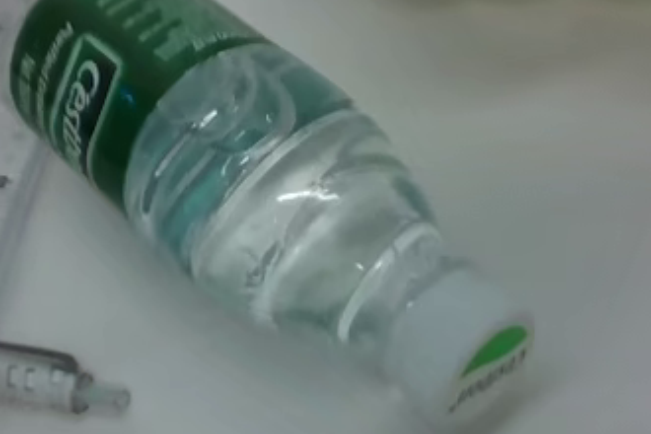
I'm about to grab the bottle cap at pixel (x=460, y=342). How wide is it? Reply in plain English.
The bottle cap at pixel (x=460, y=342): about 30 millimeters.
